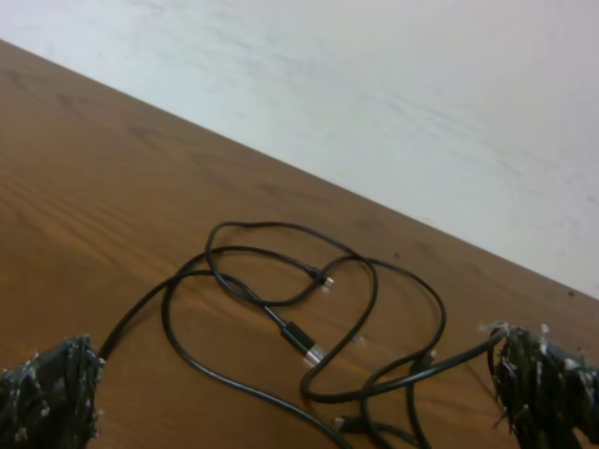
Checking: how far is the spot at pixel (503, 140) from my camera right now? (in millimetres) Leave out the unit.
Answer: 542
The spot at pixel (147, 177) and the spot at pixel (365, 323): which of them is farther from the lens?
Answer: spot at pixel (147, 177)
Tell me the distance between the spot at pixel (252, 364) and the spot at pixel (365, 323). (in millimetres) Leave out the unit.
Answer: 127
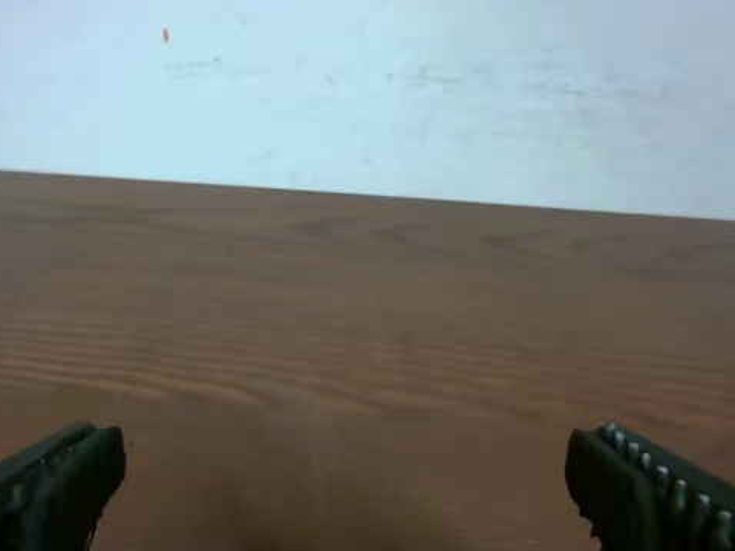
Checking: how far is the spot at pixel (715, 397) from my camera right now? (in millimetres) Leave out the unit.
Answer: 360
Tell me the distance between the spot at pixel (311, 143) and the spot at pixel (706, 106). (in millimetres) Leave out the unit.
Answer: 443
